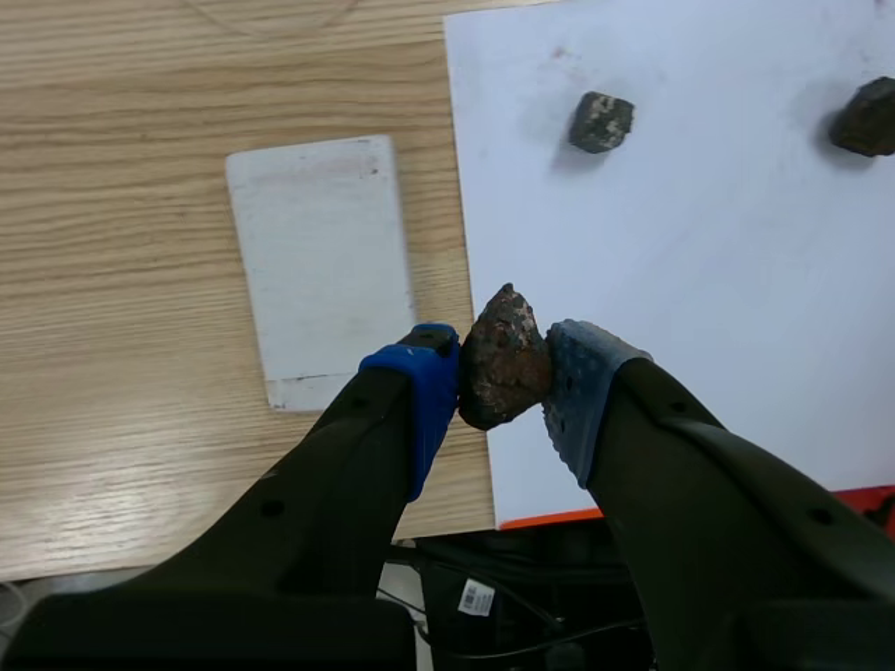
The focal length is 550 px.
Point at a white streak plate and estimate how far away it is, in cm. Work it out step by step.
Position in the image: (322, 266)
Edge pixels: (247, 285), (407, 265)
Span in pixels = √((407 − 247)² + (285 − 265)²) = 161 px
Actual span ≈ 5.9 cm
Distance = focal length × actual span / span in pixels = 550 × 5.9 / 161 = 20.2 cm
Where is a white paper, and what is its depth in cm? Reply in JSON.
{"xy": [699, 238], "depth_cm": 21.6}
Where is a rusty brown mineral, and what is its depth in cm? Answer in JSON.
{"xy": [504, 358], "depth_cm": 12.0}
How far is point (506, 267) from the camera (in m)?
0.216
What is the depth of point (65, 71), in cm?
19.8
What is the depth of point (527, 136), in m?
0.207
